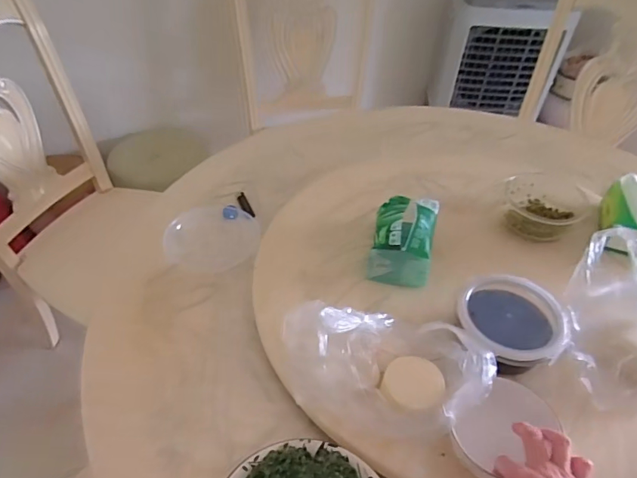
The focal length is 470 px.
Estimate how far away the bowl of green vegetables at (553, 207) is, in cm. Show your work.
Endpoints: (505, 204), (592, 204)
Physical size ~ 16.1 cm
Size in the image = 592 - 505 = 87 px
Depth = focal length * physical size / size in the image = 470 * 16.1 / 87 = 87.0 cm
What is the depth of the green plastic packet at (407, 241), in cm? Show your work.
Endpoints: (409, 197), (395, 286)
Physical size ~ 15.0 cm
Size in the image = sqrt((409 - 395)**2 + (286 - 197)**2) = 90 px
Depth = focal length * physical size / size in the image = 470 * 15.0 / 90 = 78.3 cm
